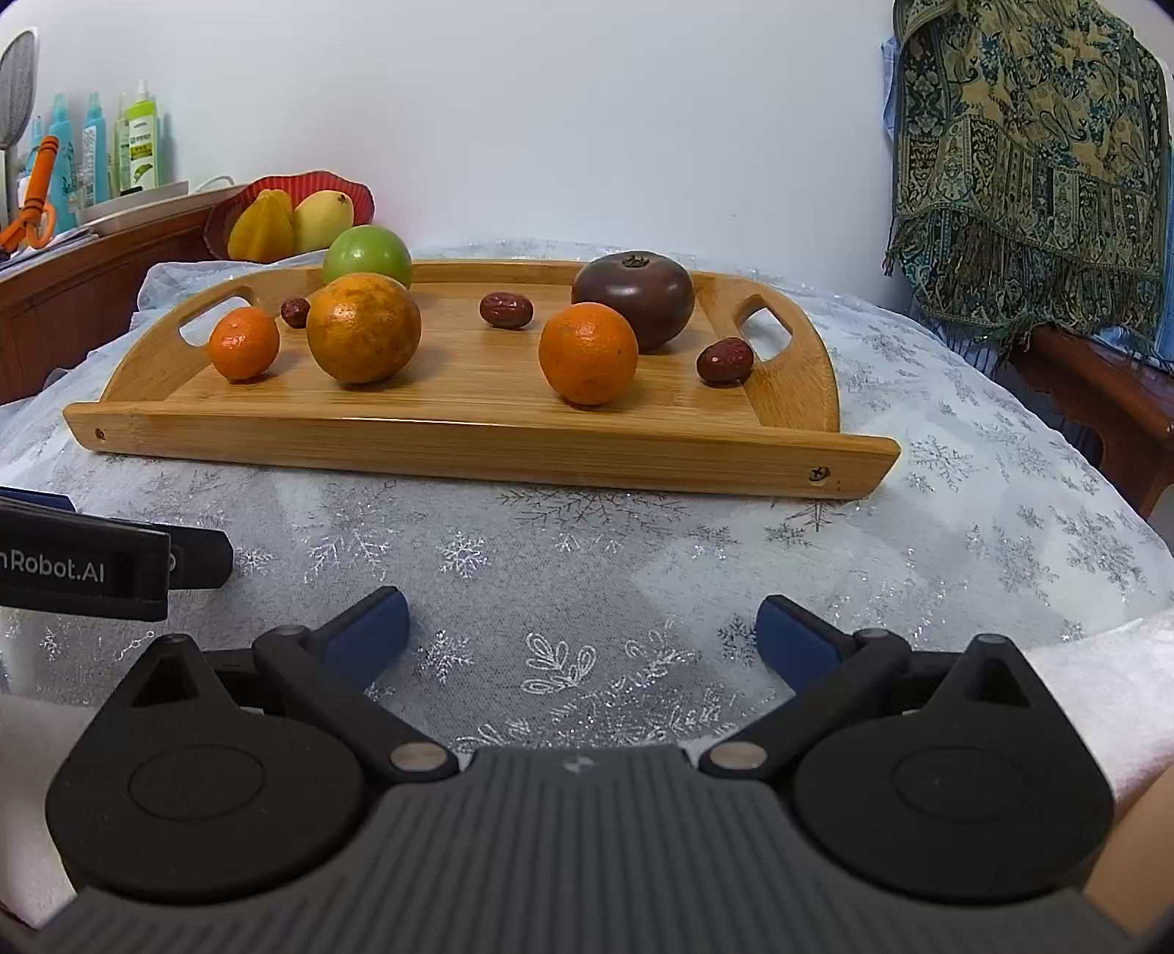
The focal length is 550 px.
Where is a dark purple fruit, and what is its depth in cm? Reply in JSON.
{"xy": [650, 289], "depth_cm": 26.5}
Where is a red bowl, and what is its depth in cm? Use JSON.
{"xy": [218, 227], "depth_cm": 52.0}
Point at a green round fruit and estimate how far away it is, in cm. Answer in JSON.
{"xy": [376, 249], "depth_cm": 29.7}
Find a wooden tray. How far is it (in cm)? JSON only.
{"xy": [185, 415], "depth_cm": 18.2}
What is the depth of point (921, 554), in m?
0.17
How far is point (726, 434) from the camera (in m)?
0.18
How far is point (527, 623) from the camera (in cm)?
15.1
